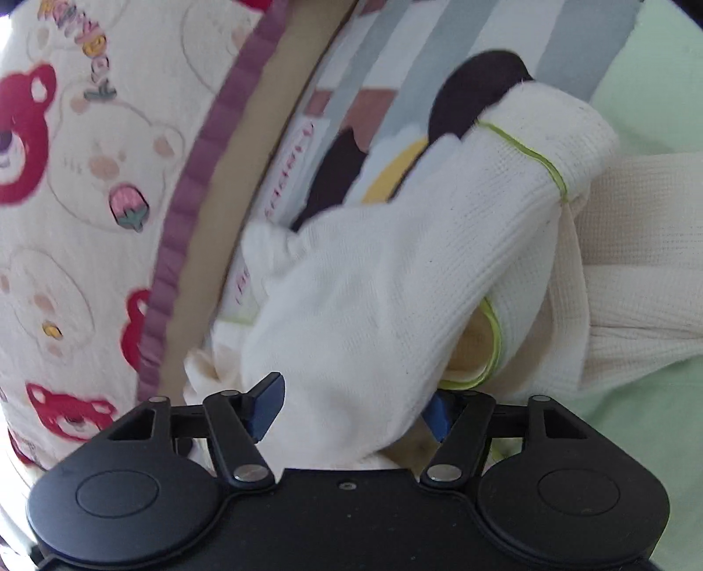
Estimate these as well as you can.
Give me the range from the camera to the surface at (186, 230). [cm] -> From the viewpoint of this photo, the surface at (186, 230) is 46.7 centimetres away.
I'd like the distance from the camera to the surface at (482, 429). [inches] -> The distance between the lens and the surface at (482, 429) is 2.8 inches.
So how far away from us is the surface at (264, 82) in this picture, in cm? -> The camera is separated from the surface at (264, 82) by 39.8 centimetres.
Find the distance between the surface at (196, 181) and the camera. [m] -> The range from the camera to the surface at (196, 181) is 0.433 metres.
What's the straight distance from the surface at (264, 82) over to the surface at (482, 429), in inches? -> The direct distance between the surface at (264, 82) and the surface at (482, 429) works out to 20.3 inches.
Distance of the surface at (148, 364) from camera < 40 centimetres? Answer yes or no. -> no
